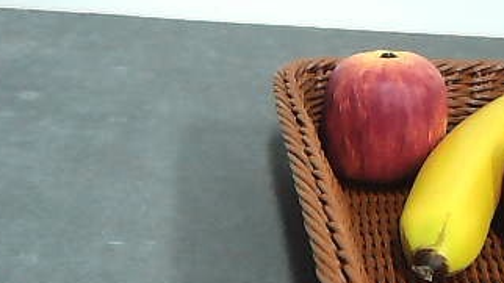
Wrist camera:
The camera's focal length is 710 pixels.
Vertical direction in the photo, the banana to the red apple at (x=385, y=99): up.
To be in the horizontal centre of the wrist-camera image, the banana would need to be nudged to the left.
